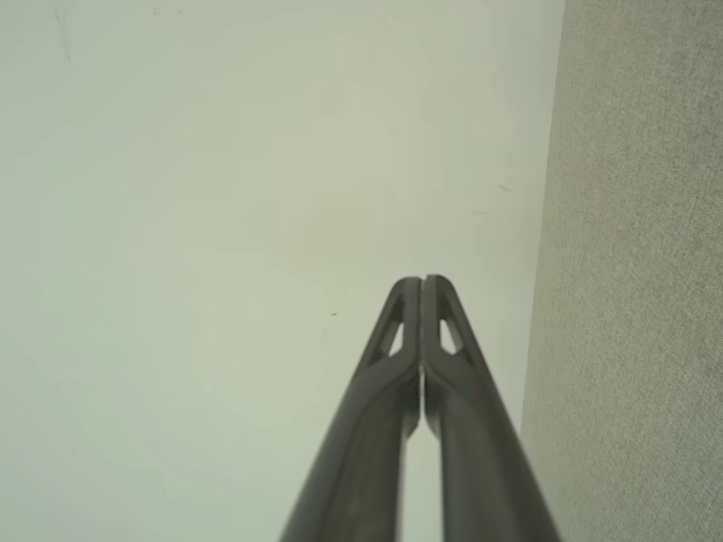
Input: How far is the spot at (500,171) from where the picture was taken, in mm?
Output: I'd say 601 millimeters.
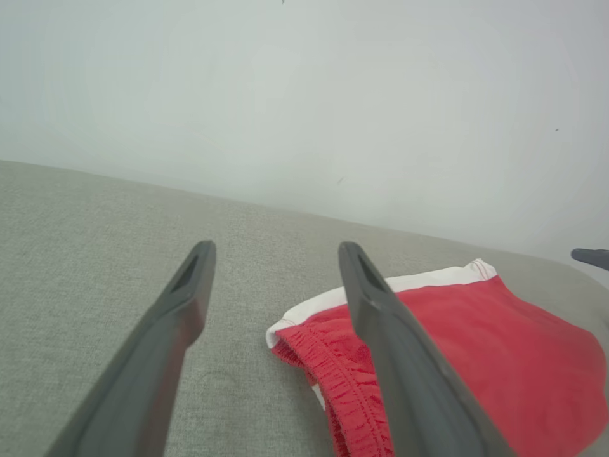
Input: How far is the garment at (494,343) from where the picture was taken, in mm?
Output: I'd say 280 millimeters.
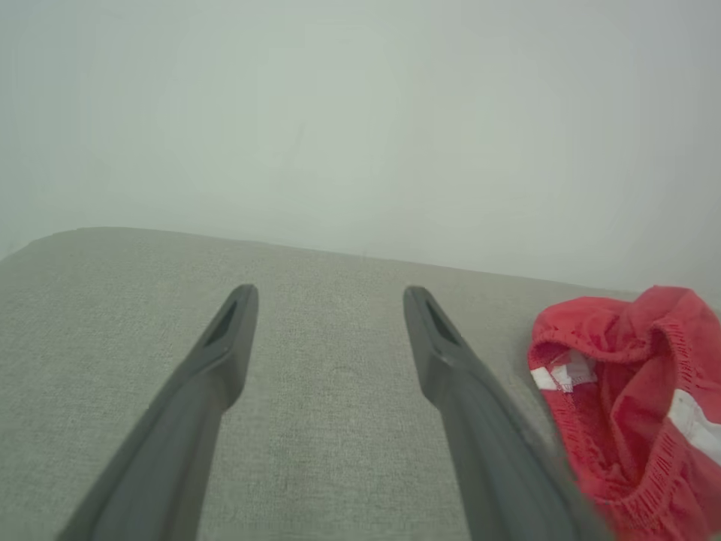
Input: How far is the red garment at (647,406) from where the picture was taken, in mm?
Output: I'd say 254 millimeters.
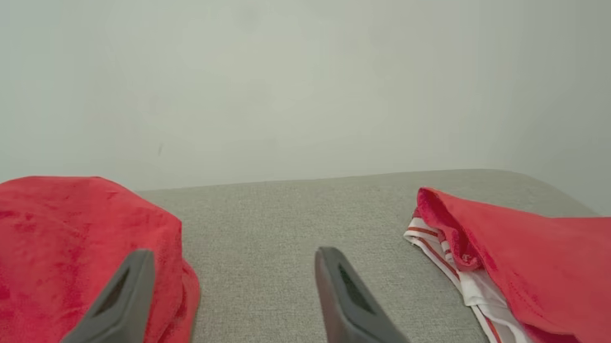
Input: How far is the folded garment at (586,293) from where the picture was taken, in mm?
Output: I'd say 247 millimeters.
